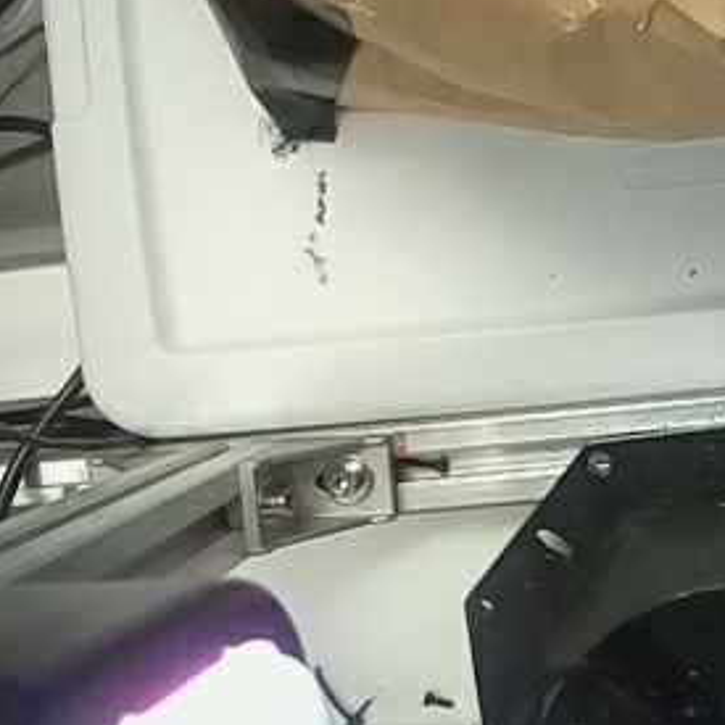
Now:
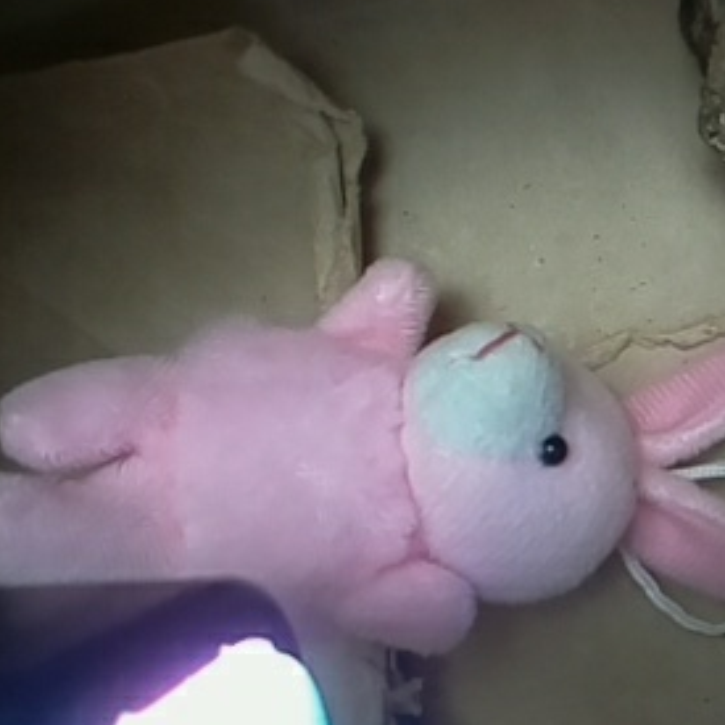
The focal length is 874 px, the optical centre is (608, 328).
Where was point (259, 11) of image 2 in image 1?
out of view
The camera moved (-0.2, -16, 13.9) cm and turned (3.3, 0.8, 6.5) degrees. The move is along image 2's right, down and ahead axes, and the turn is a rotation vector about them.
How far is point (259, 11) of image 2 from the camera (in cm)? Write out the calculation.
In image 1: out of view, so can't triangulate
Depth by eye: about 14.5 cm
